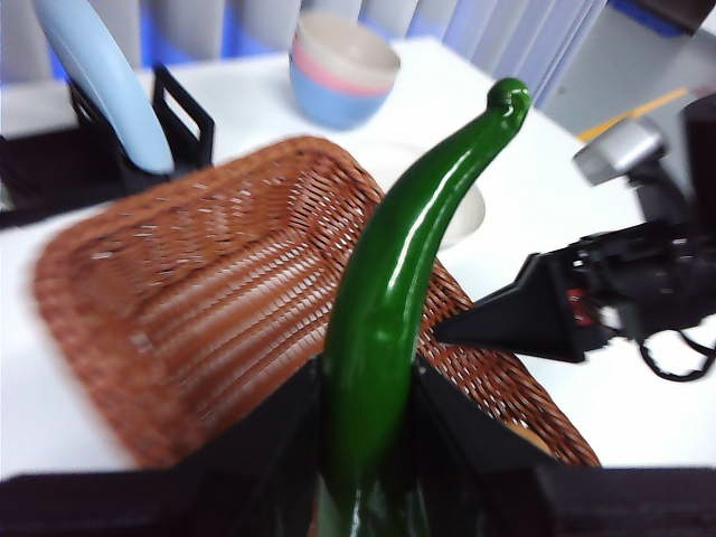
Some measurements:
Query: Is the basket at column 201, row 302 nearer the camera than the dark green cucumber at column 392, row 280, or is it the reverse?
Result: the dark green cucumber
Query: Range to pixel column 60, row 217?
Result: 19.3 in
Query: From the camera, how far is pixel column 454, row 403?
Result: 4.0 in
